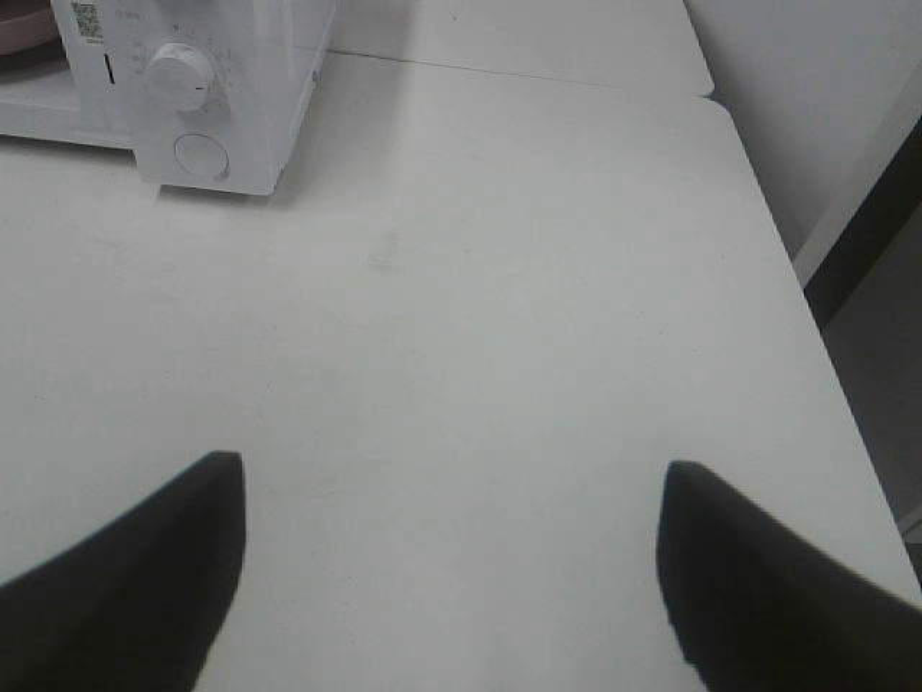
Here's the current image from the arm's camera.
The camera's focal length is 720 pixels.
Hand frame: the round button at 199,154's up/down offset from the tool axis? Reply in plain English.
Move 0.002 m up.

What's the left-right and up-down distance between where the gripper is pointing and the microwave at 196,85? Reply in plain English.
Correction is 0.150 m to the left and 0.048 m up.

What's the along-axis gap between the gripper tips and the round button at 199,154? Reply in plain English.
Approximately 0.394 m.

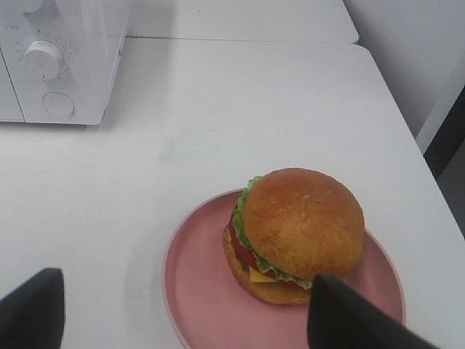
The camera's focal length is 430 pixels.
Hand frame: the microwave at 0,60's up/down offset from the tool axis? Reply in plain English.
Move 0.037 m up.

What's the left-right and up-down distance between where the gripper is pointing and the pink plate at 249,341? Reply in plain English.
Correction is 0.049 m to the right and 0.163 m down.

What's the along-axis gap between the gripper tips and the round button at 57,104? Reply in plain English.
Approximately 0.401 m.

